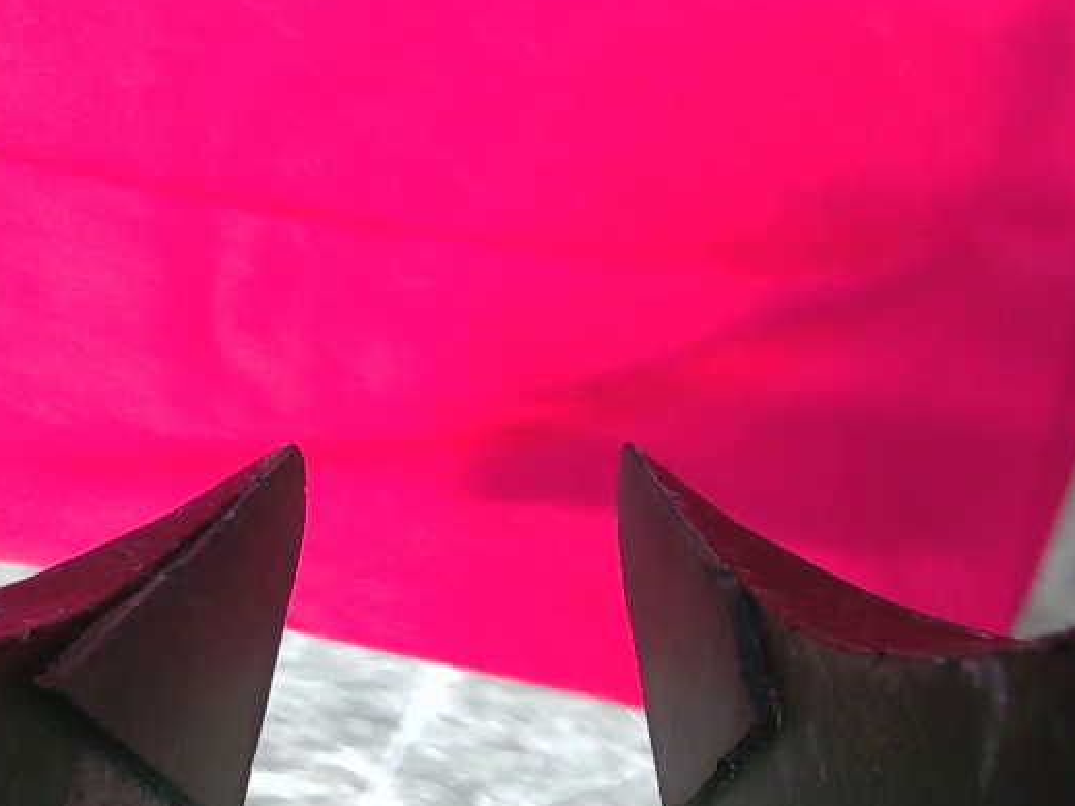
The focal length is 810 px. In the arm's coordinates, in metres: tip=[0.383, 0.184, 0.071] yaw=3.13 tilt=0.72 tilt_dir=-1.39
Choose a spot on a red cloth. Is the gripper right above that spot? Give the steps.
Red cloth: pixel (453, 187)
Spot straight below the gripper: (504, 407)
Offset right in the image ≈ -0.012 m
Offset up in the image ≈ 0.054 m
Image right, in the arm's axes = (cos(yaw), sin(yaw)) = (cos(3.13), sin(3.13)) = (-1.000, 0.012)
Image up, in the arm's axes = (-sin(yaw), cos(yaw)) = (-0.012, -1.000)
Move = offset right · image right + offset up · image up = -0.012 · (-1.000, 0.012) + 0.054 · (-0.012, -1.000) = (0.011, -0.054) m
Target = tip + move = (0.383, 0.184) + (0.011, -0.054) = (0.394, 0.130) m
Length of the move = √(0.011² + (-0.054)²) = 0.055 m
Lined up (within 0.02 m)? 0.055 ≥ 0.02, so no
